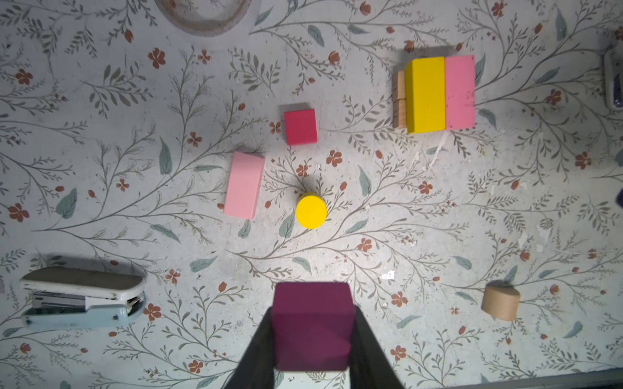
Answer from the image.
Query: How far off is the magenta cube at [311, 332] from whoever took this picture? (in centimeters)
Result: 8.1 centimeters
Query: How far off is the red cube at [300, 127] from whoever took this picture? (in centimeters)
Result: 21.3 centimeters
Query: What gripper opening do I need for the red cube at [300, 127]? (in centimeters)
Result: 3.0 centimeters
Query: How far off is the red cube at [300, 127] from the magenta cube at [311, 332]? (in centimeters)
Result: 17.2 centimeters
